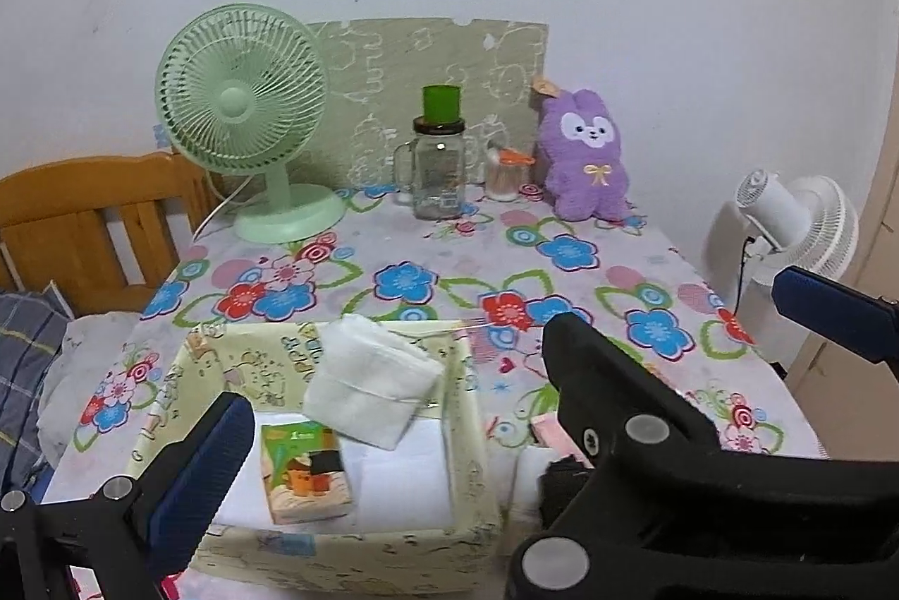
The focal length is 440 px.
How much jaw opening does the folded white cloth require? 7.3 centimetres
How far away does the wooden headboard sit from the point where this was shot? 67.2 centimetres
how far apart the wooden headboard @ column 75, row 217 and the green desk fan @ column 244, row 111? 58.5 centimetres
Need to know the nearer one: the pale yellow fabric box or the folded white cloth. the pale yellow fabric box
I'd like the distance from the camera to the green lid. 54.7 centimetres
